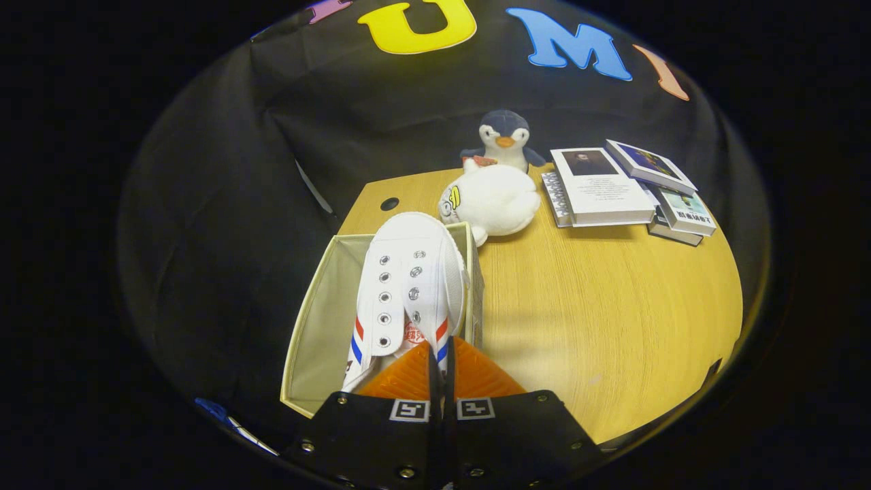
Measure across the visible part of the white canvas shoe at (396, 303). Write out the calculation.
Actual span: about 7.6 cm
Endpoints: (357, 297), (462, 315)
Span in pixels = sqrt((462 - 357)^2 + (315 - 297)^2) = 107 px
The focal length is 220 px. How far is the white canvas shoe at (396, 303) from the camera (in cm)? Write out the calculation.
Distance from the camera = focal length * actual span / span in pixels = 220 * 7.6 / 107 = 15.6 cm
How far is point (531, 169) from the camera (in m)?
0.524
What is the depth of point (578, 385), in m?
0.228
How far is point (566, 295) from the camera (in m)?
0.321
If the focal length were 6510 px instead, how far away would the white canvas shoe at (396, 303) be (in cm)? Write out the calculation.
Distance from the camera = focal length * actual span / span in pixels = 6510 * 7.6 / 107 = 462.4 cm
